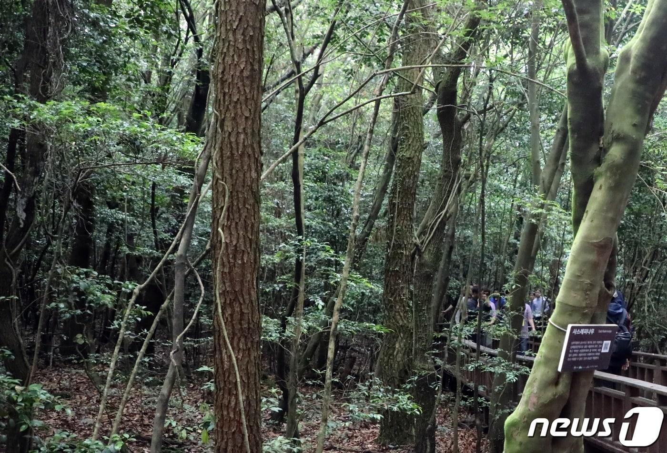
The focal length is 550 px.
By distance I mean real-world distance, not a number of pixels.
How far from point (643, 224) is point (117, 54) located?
37.7ft

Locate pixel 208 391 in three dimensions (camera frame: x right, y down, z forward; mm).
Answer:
(-1715, 2270, 7582)

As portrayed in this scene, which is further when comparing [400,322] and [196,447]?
[400,322]

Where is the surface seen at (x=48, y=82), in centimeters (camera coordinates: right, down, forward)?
(-364, -185, 707)

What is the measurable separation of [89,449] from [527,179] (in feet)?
41.8

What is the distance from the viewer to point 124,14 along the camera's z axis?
35.3ft

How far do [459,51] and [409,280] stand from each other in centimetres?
338

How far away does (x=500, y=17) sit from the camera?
7000 mm

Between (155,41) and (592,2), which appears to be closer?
(592,2)

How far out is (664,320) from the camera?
1241cm

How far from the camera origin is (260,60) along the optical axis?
13.3 feet

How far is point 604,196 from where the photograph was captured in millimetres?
3398

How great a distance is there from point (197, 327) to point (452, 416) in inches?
229

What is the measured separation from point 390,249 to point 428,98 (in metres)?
5.19

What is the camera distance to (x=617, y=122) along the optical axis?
11.4 feet

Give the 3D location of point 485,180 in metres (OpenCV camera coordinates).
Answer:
(2.10, -0.64, 7.65)

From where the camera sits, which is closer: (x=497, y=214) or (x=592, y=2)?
(x=592, y=2)

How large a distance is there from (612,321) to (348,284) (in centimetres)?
322

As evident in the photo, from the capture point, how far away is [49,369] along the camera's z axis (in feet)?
34.2

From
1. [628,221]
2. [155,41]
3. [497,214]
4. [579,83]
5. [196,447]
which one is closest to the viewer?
[579,83]

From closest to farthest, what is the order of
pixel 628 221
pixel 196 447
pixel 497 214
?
1. pixel 196 447
2. pixel 628 221
3. pixel 497 214

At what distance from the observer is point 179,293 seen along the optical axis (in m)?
4.18

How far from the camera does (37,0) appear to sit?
725 centimetres
